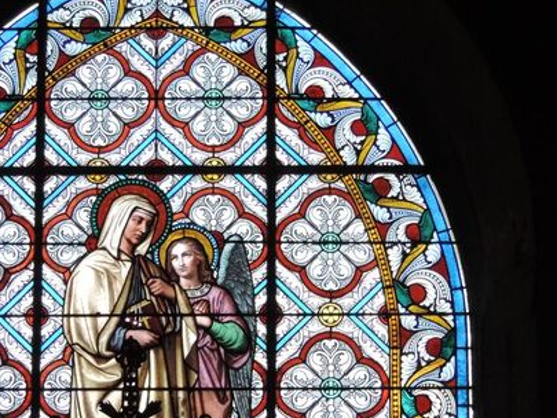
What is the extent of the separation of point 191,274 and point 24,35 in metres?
1.37

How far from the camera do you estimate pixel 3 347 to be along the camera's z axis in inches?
336

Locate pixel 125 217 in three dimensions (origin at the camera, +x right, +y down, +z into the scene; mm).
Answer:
(-664, 38, 8745)

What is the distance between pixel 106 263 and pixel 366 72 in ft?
4.80

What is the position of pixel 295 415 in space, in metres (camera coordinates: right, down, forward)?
(0.07, 0.87, 8.46)

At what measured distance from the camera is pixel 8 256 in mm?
8677

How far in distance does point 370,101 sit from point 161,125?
941mm

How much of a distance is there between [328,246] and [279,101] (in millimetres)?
727

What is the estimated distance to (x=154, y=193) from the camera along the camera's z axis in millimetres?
8808

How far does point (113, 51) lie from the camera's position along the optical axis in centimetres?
905

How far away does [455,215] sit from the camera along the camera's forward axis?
878cm

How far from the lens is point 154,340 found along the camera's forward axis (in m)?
8.58

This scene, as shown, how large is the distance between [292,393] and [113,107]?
1534 mm

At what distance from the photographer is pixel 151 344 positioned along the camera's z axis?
8.57 m

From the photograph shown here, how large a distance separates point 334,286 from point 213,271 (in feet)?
1.73

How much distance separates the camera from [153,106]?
29.4 ft

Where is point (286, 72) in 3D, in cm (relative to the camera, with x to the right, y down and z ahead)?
(4, -61, 902)

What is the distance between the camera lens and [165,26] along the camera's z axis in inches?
358
